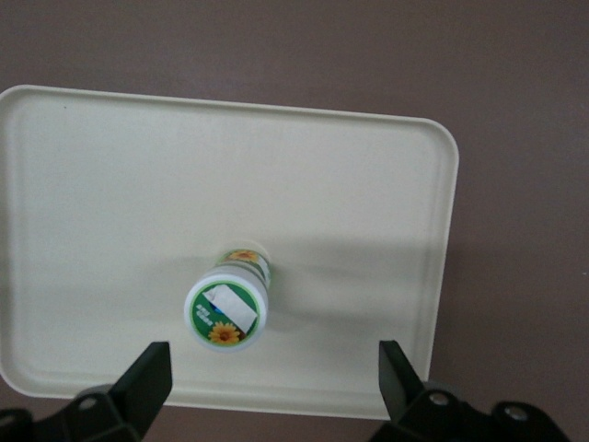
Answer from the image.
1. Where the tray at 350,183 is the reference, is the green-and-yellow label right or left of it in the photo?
left
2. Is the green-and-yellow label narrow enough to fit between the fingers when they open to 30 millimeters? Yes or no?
no
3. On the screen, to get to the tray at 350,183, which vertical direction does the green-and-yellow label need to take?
up
